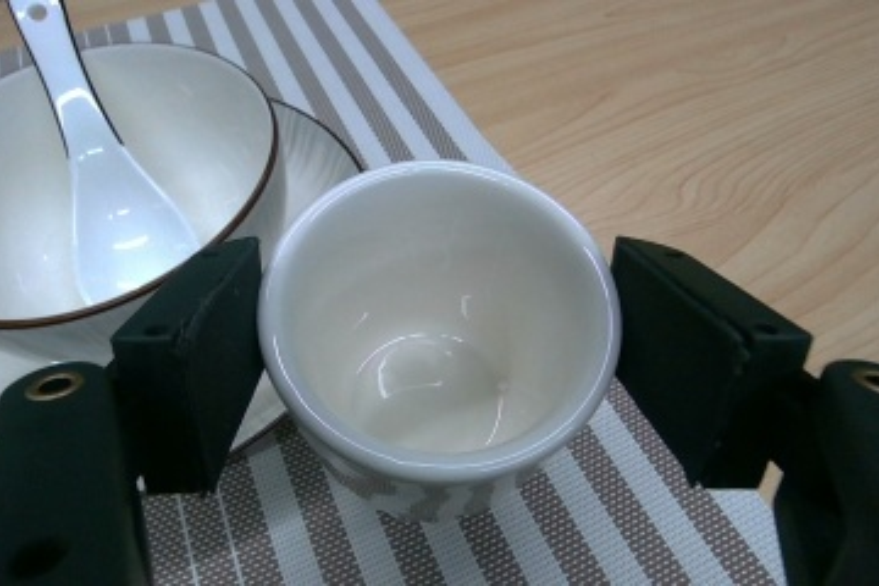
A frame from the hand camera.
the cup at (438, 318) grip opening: 2.5 in.
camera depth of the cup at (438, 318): 5.6 in.
